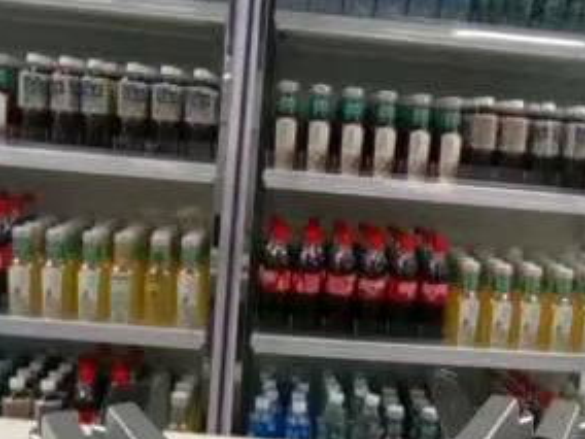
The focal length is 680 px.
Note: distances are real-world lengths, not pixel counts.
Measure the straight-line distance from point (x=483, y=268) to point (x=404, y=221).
0.31 metres
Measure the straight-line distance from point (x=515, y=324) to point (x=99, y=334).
0.92 metres
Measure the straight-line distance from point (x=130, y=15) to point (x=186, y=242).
0.50 metres
